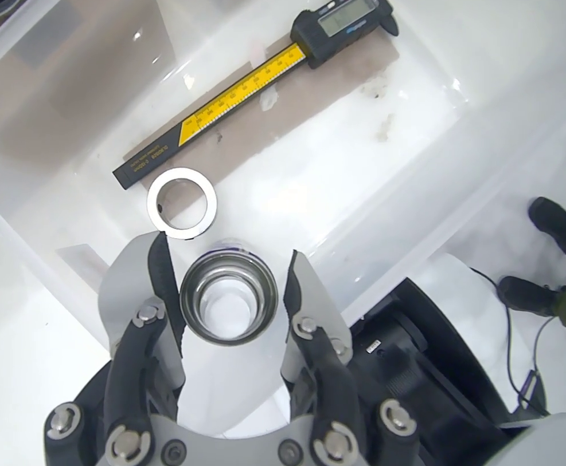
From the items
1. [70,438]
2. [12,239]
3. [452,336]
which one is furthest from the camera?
[452,336]

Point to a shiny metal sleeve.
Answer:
(227, 306)

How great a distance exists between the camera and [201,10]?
18.5 centimetres

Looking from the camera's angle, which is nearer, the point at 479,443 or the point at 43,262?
the point at 43,262

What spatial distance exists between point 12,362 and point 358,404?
274 mm

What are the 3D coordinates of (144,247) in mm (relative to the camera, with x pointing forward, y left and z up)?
(109, 58, -6)

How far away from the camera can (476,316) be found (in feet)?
2.183

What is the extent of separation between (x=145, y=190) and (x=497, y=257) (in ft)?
4.105

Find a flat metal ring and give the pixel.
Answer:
(182, 202)

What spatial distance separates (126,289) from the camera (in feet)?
0.310

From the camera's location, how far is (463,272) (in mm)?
692

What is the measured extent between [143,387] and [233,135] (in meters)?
0.182

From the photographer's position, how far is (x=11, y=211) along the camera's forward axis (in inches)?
4.23

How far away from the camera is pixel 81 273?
11.9cm

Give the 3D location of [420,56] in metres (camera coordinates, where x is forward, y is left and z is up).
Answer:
(0.232, -0.105, 0.134)

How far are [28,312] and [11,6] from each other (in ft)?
0.673

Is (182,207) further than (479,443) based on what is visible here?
No

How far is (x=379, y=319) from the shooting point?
0.760 meters

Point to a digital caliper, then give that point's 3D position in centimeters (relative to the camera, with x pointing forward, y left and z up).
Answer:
[261, 76], at (20.2, 1.6, 11.0)

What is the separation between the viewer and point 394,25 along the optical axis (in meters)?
0.219
